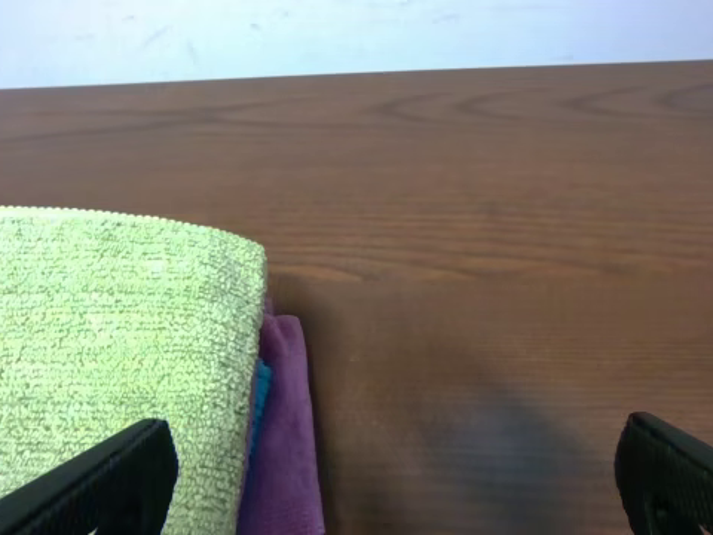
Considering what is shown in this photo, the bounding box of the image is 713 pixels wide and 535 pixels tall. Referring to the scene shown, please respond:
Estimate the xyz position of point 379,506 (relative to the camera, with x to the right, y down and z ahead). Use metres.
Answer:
(0.011, 0.109, 0.218)

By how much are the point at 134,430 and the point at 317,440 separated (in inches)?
6.64

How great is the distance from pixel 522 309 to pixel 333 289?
12.2 cm

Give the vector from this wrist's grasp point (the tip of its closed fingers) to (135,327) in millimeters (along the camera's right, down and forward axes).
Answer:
(-85, -12, 84)

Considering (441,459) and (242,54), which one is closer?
(441,459)

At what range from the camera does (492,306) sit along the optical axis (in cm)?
29.7

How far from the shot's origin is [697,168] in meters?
0.382

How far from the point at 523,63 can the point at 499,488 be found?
529 millimetres

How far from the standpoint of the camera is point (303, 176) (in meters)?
0.427

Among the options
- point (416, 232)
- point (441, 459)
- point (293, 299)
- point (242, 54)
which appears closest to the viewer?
point (441, 459)

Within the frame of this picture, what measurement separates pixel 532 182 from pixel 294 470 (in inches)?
11.58

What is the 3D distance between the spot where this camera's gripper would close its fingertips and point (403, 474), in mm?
149

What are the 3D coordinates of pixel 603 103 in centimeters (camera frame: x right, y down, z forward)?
(25.4, -16.9, 47.8)

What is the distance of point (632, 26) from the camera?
54.1 cm

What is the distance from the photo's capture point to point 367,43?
1.936 feet

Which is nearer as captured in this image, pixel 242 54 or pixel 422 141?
pixel 422 141

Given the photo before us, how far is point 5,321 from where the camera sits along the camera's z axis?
178 mm

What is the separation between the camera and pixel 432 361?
272mm

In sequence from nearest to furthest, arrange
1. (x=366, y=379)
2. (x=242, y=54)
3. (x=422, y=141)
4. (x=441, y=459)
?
1. (x=441, y=459)
2. (x=366, y=379)
3. (x=422, y=141)
4. (x=242, y=54)

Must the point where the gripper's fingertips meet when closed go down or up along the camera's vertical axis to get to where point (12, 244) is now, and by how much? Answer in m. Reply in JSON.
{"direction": "up", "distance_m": 0.043}

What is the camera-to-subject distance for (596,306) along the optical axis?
28.8 centimetres

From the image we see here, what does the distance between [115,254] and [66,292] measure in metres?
0.021

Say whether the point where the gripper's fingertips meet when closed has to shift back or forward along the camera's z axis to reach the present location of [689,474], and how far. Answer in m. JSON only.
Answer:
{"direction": "back", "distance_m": 0.030}

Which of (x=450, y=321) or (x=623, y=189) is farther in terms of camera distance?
(x=623, y=189)

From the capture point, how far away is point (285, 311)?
312mm

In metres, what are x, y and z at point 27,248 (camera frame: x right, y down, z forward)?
(-0.123, -0.007, 0.187)

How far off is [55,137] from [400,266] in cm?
42.6
